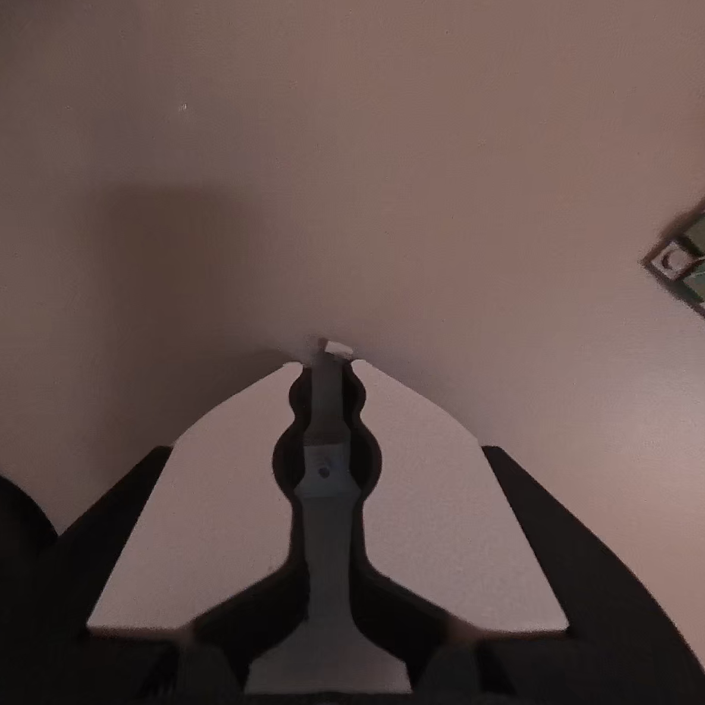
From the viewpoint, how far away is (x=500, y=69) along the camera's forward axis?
140mm

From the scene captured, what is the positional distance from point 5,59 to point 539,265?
184mm

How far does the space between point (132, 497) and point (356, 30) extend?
138 mm

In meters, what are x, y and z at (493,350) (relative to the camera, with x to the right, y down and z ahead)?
(0.040, 0.001, 0.141)

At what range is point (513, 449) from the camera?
14.0cm

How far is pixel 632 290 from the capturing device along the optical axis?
5.32 inches

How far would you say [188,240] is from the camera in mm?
155

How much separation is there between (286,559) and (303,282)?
9.6 cm

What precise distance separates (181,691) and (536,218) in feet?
0.443

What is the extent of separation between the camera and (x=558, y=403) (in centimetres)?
13.8

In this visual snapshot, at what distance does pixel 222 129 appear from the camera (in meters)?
0.152

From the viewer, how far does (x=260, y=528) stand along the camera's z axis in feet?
0.244

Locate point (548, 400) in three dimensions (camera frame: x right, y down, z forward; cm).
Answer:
(5.5, 1.5, 13.9)

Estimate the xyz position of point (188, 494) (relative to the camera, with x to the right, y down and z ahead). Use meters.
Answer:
(-0.029, 0.025, 0.081)

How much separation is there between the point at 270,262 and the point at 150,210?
44mm

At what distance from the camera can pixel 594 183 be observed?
13.6 cm

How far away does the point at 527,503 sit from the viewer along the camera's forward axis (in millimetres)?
82
